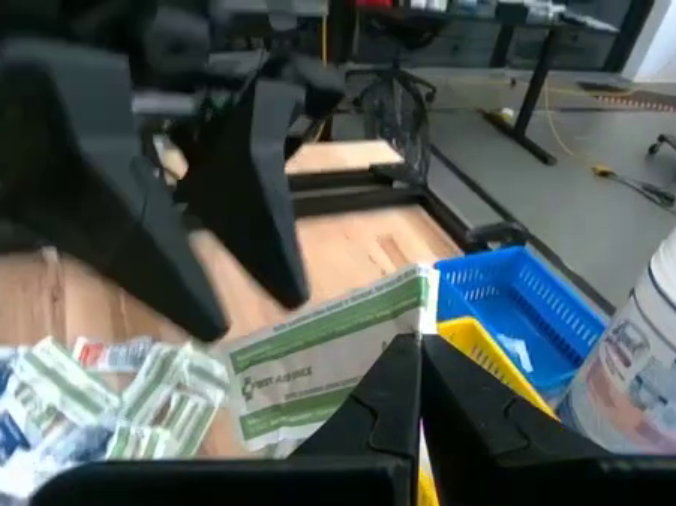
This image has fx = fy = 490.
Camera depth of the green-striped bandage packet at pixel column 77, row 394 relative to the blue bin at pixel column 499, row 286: closer.
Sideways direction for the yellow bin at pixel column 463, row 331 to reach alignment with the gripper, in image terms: left.
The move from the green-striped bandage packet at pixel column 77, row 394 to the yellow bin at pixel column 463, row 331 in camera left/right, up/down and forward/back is 11 inches right, 1 inch up and 2 inches forward.
